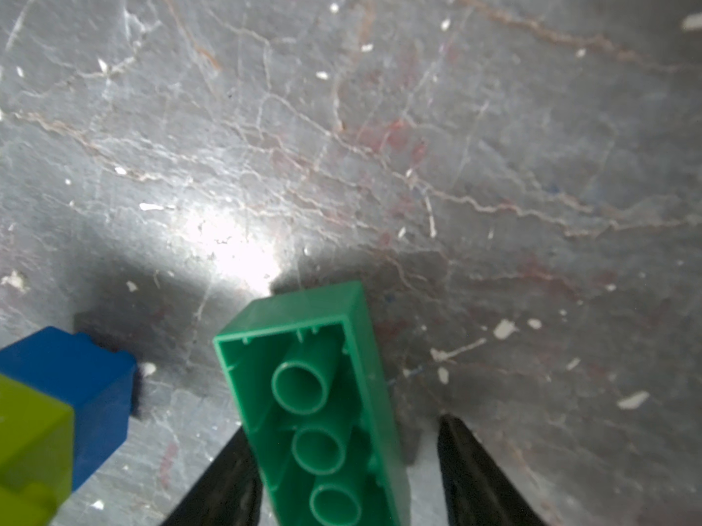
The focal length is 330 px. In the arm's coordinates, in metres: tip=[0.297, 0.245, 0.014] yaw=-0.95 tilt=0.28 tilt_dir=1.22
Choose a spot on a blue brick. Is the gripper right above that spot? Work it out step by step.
Blue brick: pixel (55, 360)
Where the gripper would land: (363, 415)
Offset right in the image ≈ -0.090 m
Offset up in the image ≈ 0.017 m
Image right, in the arm's axes = (cos(yaw), sin(yaw)) = (cos(-0.95), sin(-0.95)) = (0.582, -0.813)
Image up, in the arm's axes = (-sin(yaw), cos(yaw)) = (0.813, 0.582)
Move = offset right × image right + offset up × image up = -0.090 × (0.582, -0.813) + 0.017 × (0.813, 0.582) = (-0.039, 0.083) m
New position = tip + move = (0.297, 0.245) + (-0.039, 0.083) = (0.258, 0.328) m
Distance to move = √((-0.039)² + 0.083²) = 0.092 m
Lined up (within 0.02 m)? 0.092 ≥ 0.02, so no
